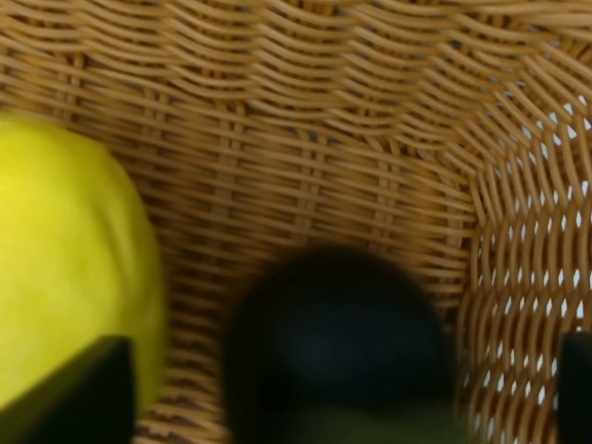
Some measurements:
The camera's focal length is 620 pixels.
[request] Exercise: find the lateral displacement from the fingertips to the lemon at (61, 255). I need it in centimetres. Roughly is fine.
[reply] left: 6cm
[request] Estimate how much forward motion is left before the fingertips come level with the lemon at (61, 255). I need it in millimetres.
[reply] roughly 12mm
